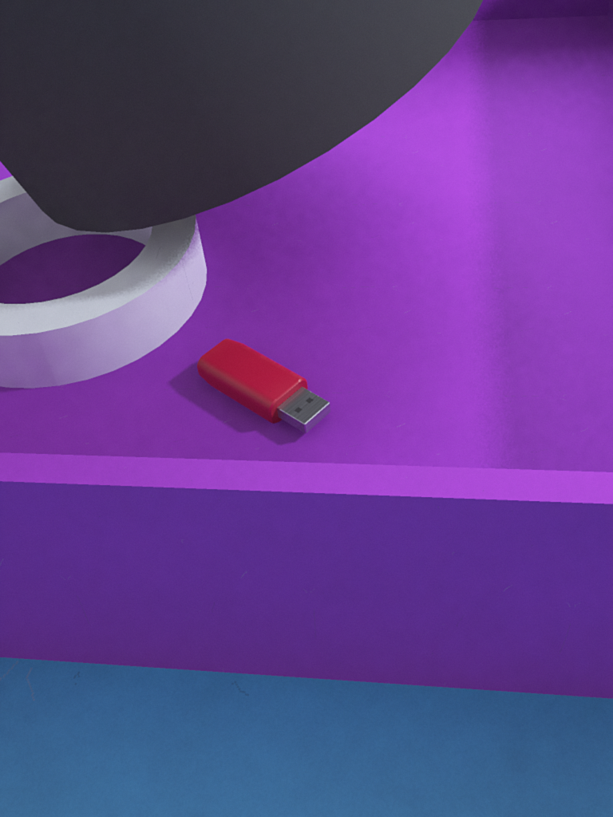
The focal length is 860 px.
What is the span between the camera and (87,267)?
0.345 meters

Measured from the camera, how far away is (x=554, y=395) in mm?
274

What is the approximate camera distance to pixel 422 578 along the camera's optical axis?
0.588 feet

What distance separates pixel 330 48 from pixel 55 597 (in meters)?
0.165

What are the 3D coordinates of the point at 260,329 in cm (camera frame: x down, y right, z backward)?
(-2.8, -1.6, -30.9)

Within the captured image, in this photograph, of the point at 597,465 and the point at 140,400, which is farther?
the point at 140,400

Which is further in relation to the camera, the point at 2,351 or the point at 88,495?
the point at 2,351

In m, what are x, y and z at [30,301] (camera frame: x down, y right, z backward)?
(-0.041, -0.106, -0.333)

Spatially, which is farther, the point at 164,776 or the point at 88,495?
the point at 164,776

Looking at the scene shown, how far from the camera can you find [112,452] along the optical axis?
0.273 metres

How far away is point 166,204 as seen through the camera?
0.884ft

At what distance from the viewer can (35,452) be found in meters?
0.276

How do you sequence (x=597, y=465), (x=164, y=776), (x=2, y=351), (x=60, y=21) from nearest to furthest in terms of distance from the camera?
1. (x=164, y=776)
2. (x=60, y=21)
3. (x=597, y=465)
4. (x=2, y=351)

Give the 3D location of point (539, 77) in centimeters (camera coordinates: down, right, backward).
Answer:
(-16.3, 11.5, -42.5)

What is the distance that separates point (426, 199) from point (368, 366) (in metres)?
0.103

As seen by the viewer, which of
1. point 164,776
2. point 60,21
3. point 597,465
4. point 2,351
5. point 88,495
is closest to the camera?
point 88,495

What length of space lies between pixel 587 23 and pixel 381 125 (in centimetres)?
14.9

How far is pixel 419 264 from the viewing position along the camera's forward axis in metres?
0.328

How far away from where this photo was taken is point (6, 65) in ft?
0.793

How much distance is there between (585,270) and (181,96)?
161 mm

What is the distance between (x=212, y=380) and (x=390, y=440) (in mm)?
62

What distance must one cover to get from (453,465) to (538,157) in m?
0.180

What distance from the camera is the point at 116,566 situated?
0.622 feet
